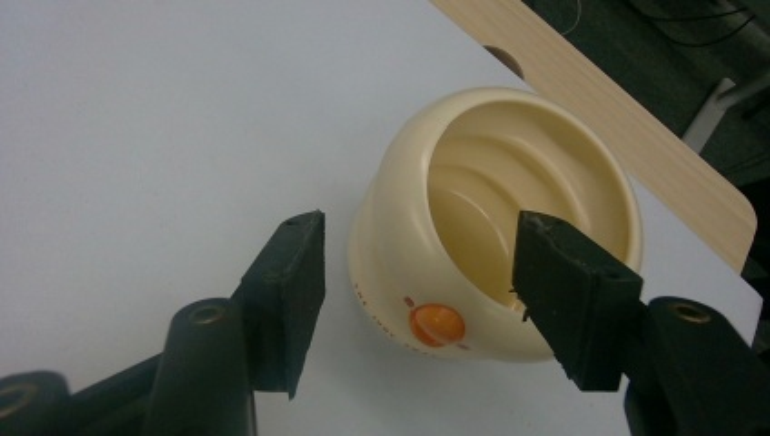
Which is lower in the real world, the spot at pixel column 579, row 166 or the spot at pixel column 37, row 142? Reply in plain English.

The one that's lower is the spot at pixel column 37, row 142.

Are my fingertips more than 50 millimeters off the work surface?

Yep.

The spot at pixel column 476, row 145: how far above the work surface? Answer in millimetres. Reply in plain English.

The spot at pixel column 476, row 145 is 63 millimeters above the work surface.

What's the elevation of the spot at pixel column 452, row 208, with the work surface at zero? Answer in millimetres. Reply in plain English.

Measured up from the work surface, the spot at pixel column 452, row 208 is at 28 millimeters.

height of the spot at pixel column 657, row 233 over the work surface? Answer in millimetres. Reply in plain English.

Measured up from the work surface, the spot at pixel column 657, row 233 is at 0 millimeters.

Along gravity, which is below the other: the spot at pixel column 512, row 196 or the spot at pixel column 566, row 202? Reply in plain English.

Of the spot at pixel column 512, row 196 and the spot at pixel column 566, row 202, the spot at pixel column 512, row 196 is lower.

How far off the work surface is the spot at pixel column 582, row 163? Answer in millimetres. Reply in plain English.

Relative to the work surface, the height of the spot at pixel column 582, row 163 is 83 millimeters.

